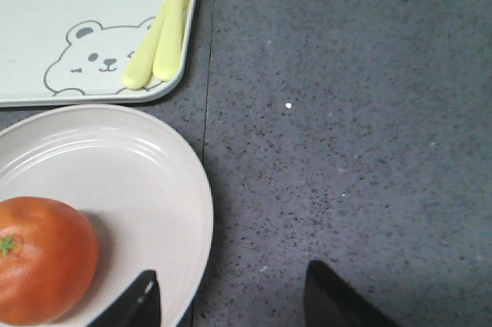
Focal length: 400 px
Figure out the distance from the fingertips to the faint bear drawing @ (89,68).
Distance from the claw tips to the faint bear drawing @ (89,68) is estimated at 29.6 cm.
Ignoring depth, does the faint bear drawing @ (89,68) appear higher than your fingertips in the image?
Yes.
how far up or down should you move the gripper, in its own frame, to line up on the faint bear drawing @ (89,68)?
In the gripper's own frame, the vertical correction needed to align with the faint bear drawing @ (89,68) is 4.4 cm up.
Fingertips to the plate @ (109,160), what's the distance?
Distance from the fingertips to the plate @ (109,160): 20.0 cm.
